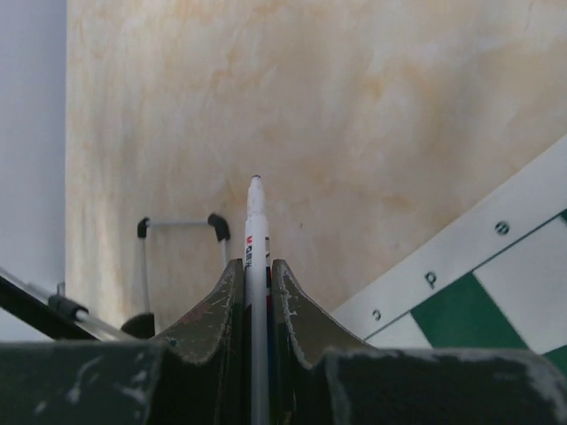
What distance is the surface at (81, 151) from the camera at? approx. 25 inches
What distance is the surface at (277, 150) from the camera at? approx. 10 inches
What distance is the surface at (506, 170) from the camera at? approx. 6 inches
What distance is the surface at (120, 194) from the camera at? approx. 19 inches
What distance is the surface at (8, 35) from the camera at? approx. 25 inches
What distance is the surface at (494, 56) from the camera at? approx. 6 inches
